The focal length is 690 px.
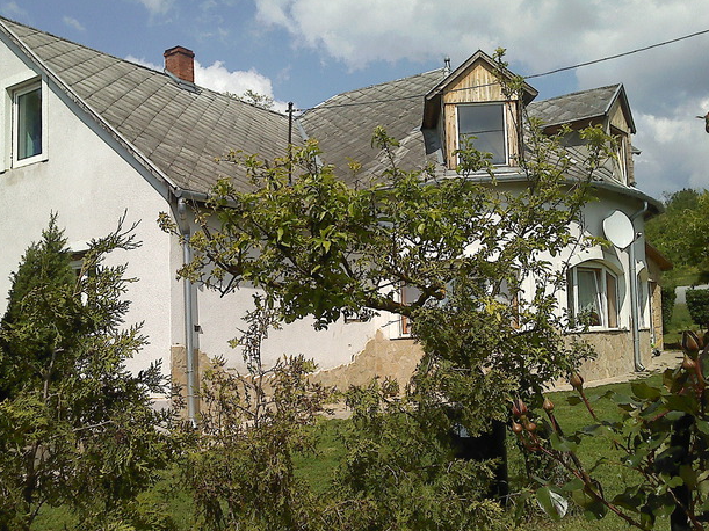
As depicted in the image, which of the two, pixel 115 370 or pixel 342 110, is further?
pixel 342 110

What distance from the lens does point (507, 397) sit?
3376 millimetres

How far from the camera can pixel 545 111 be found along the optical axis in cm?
1570

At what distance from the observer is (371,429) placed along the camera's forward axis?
338 centimetres

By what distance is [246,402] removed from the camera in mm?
3584

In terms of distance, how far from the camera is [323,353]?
1228 cm

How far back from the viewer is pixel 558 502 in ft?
4.97

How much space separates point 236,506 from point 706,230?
2045 cm

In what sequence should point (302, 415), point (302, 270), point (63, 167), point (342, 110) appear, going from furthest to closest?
point (342, 110) > point (63, 167) > point (302, 270) > point (302, 415)

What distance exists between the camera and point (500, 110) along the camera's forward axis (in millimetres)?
13174

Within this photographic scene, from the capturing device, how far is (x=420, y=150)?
13.6 meters

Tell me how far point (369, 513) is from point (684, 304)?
41.5 meters

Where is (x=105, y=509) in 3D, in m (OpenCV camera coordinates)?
(-1.18, 1.15, 3.24)

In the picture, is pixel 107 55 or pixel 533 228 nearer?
pixel 533 228

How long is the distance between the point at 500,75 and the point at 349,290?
7.49 ft

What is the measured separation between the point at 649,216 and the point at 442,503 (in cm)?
1436

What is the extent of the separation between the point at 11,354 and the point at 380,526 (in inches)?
81.6

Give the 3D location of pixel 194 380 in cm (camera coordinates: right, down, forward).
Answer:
(-229, 165, 986)

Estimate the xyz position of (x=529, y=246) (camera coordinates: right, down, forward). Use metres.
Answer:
(1.13, -0.12, 4.44)

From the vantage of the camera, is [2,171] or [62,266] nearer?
[62,266]

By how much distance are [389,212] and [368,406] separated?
1367mm

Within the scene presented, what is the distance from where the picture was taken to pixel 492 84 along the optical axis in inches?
505

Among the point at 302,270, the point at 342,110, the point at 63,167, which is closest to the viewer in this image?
the point at 302,270
